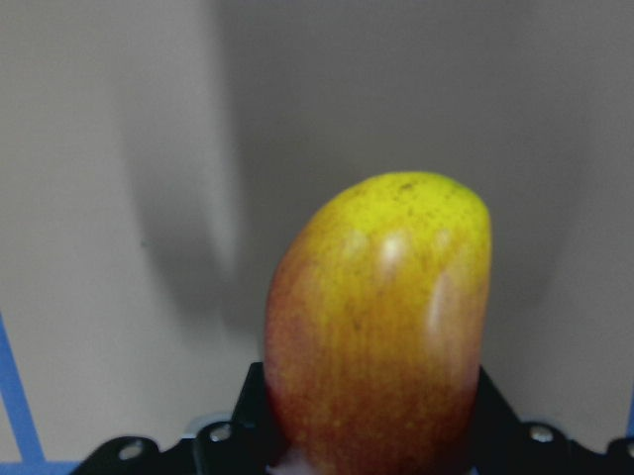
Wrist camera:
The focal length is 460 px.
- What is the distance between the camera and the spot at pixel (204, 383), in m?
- 0.19m
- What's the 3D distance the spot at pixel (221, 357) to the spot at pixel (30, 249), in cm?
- 8cm
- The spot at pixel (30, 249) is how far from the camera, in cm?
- 17cm
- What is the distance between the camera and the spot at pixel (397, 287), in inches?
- 5in
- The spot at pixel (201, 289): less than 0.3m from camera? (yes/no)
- yes
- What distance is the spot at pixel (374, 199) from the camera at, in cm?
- 12cm
